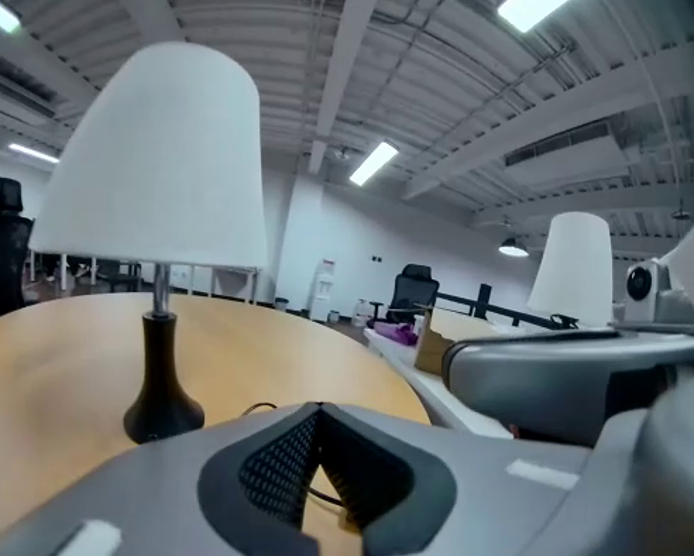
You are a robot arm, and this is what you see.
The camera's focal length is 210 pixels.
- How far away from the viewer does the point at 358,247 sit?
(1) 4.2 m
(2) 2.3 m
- 1
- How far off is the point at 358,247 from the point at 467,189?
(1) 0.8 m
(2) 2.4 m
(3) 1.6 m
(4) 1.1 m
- 2
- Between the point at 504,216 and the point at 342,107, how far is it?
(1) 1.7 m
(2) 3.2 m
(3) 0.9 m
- 2
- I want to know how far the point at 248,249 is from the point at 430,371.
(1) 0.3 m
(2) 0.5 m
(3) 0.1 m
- 2
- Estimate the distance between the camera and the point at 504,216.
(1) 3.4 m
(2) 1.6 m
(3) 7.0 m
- 1
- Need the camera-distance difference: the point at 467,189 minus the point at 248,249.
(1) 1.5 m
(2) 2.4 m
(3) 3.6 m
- 3
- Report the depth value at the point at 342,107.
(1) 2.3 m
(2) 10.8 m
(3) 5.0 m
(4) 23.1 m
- 1
